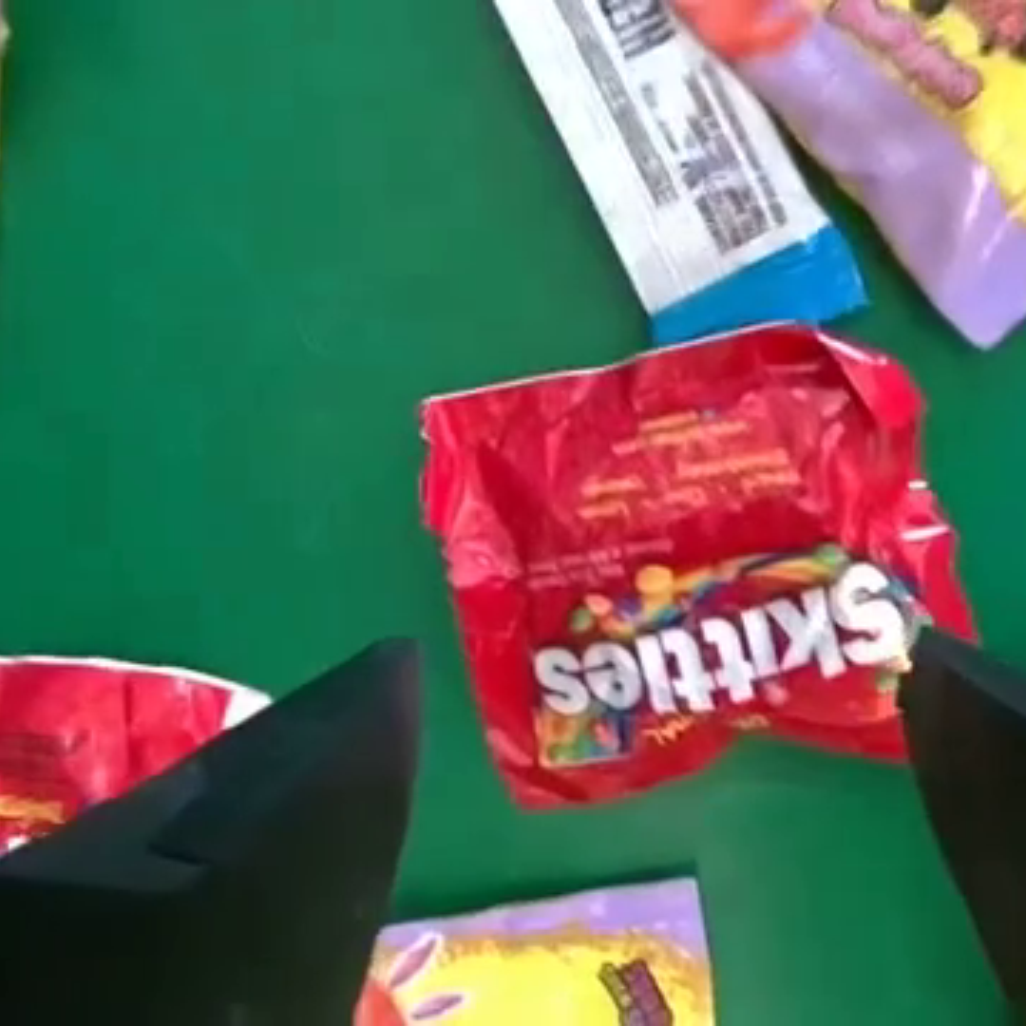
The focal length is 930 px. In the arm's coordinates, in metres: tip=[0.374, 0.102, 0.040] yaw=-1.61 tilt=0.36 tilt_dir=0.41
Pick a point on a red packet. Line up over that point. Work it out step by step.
Red packet: pixel (685, 511)
Where the gripper would land: (688, 635)
Offset right in the picture ~ -0.001 m
Offset up in the picture ~ 0.019 m
Picture right, in the arm's axes = (cos(yaw), sin(yaw)) = (cos(-1.61), sin(-1.61)) = (-0.039, -0.999)
Picture up, in the arm's axes = (-sin(yaw), cos(yaw)) = (0.999, -0.039)
Move = offset right * picture right + offset up * picture up = -0.001 * (-0.039, -0.999) + 0.019 * (0.999, -0.039) = (0.019, 0.000) m
Goal = tip + move = (0.374, 0.102) + (0.019, 0.000) = (0.393, 0.102) m
Length of the move = sqrt(0.019**2 + 0.000**2) = 0.019 m
Lined up to begin with (within 0.02 m)? 0.019 < 0.02, so yes
